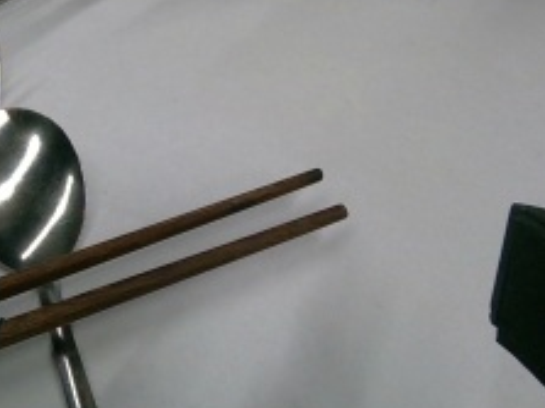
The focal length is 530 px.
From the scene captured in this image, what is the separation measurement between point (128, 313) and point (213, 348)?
0.97 inches

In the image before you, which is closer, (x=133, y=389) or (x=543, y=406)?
(x=133, y=389)

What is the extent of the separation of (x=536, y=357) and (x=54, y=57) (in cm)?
18.6

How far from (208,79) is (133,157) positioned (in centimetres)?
5.3

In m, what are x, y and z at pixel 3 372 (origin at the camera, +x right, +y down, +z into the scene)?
(-0.066, 0.041, 0.122)

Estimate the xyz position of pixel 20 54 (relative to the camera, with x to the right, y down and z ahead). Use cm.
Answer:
(-9.9, -5.8, 19.4)

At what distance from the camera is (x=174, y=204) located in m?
0.167

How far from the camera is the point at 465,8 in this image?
28.9 cm

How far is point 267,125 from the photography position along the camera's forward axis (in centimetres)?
20.0

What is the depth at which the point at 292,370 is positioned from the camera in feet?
0.468

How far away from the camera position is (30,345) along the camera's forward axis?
0.128 meters

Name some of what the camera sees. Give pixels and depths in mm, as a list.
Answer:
- metal spoon [18, 182]: 141 mm

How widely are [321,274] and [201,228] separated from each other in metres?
0.039

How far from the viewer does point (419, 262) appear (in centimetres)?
17.6

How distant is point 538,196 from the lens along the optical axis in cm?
20.8

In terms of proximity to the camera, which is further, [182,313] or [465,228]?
[465,228]

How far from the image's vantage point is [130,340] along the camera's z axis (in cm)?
13.6

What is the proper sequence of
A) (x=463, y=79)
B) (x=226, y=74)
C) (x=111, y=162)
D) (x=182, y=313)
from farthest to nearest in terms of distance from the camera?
(x=463, y=79), (x=226, y=74), (x=111, y=162), (x=182, y=313)
